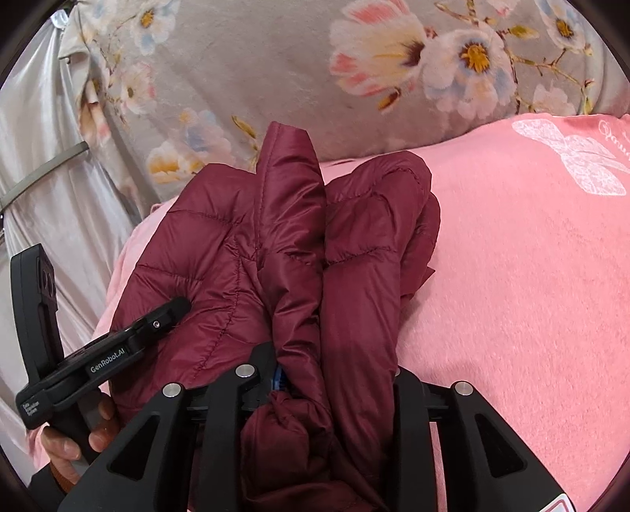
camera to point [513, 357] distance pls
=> 9.9 centimeters
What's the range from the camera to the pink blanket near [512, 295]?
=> 12.7 centimeters
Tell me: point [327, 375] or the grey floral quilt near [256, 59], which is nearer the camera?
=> point [327, 375]
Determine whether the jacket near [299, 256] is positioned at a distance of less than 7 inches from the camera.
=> yes
